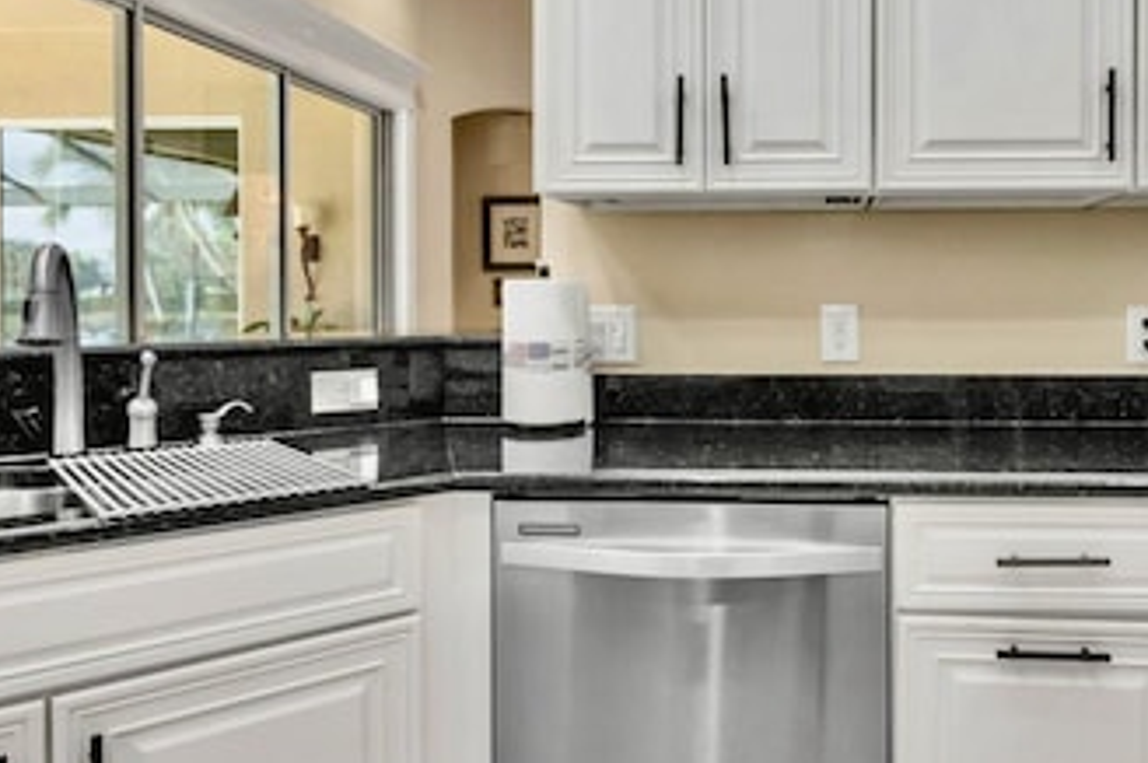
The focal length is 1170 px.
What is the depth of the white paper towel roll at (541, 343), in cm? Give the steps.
Endpoints: (544, 276), (547, 428)
Physical size ≈ 29.1 cm
Size in pixels = √((547 − 544)² + (428 − 276)²) = 152 px
Distance = focal length × physical size / size in pixels = 1170 × 29.1 / 152 = 224.0 cm
